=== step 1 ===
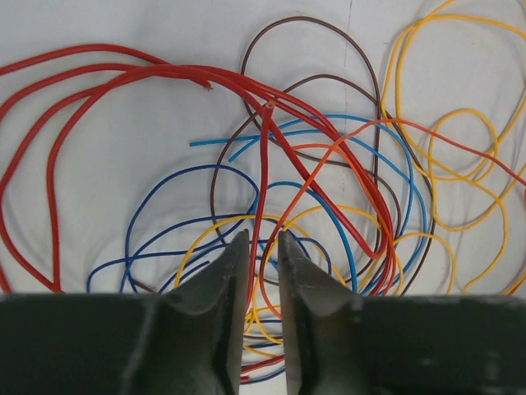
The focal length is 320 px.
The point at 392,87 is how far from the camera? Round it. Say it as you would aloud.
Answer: nineteen centimetres
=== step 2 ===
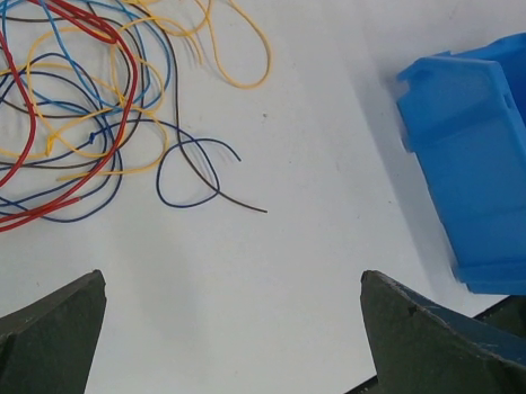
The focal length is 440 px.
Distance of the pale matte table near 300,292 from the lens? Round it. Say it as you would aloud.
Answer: thirty-seven centimetres
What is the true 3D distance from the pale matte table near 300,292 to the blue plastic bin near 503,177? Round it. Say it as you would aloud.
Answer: nineteen centimetres
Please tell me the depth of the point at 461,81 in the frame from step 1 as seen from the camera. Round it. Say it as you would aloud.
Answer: nineteen centimetres
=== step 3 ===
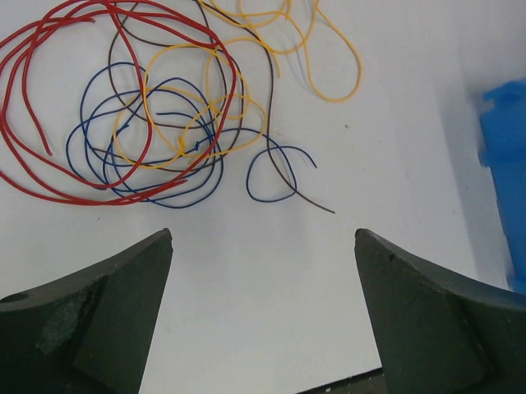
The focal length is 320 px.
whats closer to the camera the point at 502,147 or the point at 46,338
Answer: the point at 46,338
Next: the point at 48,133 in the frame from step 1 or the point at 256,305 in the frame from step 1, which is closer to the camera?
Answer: the point at 48,133 in the frame from step 1
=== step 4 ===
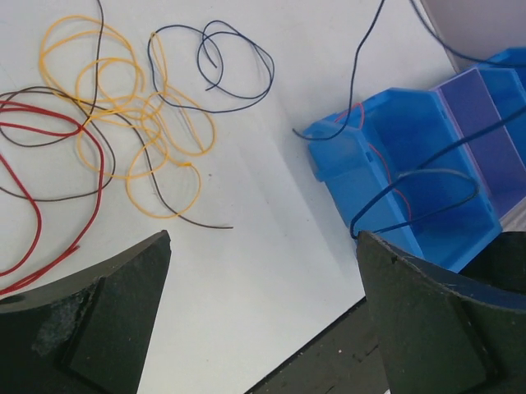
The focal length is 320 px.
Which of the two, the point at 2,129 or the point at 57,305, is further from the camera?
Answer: the point at 2,129
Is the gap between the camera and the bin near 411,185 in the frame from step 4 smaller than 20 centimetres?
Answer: no
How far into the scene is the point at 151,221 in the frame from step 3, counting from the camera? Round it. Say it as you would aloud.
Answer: thirty-one centimetres
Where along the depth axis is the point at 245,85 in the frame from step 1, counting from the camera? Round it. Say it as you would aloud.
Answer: sixteen centimetres
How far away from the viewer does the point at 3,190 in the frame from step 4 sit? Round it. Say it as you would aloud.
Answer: thirty-two centimetres
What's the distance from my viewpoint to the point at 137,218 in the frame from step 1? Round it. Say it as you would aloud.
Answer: seventeen centimetres
